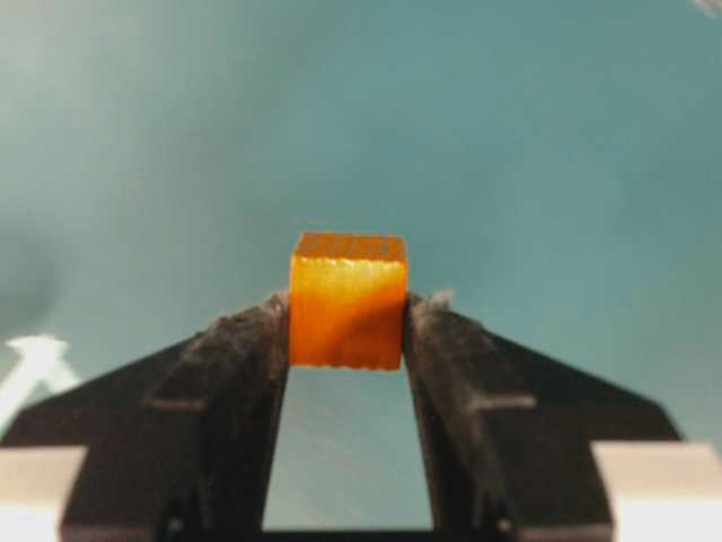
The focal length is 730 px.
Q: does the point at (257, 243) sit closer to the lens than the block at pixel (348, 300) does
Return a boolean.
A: false
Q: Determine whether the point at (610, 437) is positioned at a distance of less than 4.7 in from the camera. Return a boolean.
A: true
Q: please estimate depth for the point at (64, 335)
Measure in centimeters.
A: roughly 33.9 cm
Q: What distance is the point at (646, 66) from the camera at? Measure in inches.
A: roughly 11.5 in
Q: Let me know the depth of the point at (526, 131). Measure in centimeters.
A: roughly 30.0 cm
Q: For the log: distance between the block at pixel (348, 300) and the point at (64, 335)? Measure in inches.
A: roughly 9.3 in
